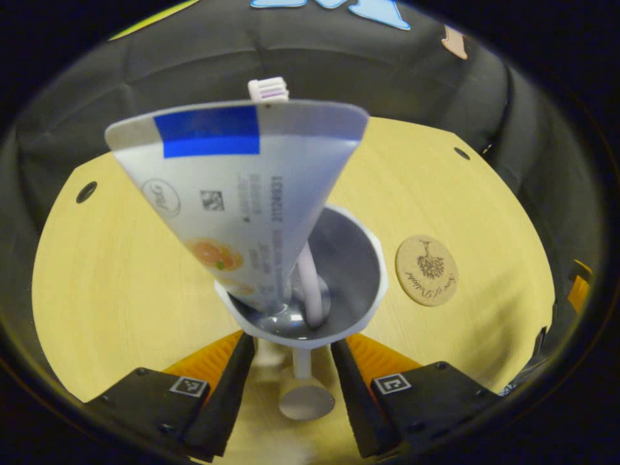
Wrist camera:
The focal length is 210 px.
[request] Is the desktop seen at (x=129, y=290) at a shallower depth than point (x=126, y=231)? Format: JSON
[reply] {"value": true}
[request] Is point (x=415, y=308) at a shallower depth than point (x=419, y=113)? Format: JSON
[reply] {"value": true}
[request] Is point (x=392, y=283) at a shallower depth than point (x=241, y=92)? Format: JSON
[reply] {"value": true}
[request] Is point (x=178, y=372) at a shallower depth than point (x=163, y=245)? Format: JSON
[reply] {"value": true}
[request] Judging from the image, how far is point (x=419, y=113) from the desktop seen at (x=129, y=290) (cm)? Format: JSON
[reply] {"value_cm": 77.6}
